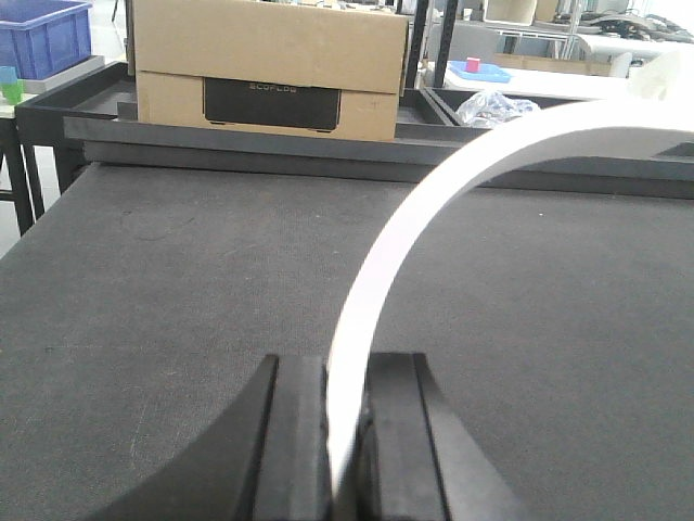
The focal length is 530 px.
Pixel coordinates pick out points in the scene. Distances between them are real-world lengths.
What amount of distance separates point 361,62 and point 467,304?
1.587 feet

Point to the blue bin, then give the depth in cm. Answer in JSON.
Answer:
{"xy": [43, 38], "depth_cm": 143.7}

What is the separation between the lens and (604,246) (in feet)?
2.814

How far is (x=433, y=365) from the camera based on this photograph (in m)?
0.571

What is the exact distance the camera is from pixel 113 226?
0.777 meters

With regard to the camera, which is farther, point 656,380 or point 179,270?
point 179,270

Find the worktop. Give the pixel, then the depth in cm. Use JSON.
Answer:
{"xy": [163, 304], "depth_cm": 62.1}

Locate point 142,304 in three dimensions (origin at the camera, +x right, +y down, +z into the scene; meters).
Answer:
(-0.217, 0.078, 0.618)

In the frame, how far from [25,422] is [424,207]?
18.53 inches

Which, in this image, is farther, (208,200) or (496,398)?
(208,200)

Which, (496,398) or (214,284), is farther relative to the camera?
(214,284)

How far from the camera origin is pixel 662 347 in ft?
2.085

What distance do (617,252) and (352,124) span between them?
0.488 m

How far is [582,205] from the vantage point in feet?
3.273

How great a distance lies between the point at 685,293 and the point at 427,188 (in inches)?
31.05

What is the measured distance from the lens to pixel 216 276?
682 mm

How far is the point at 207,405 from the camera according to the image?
493 mm

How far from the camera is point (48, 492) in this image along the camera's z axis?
0.405 m

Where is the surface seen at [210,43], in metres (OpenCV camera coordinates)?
(-0.204, -0.323, 0.910)
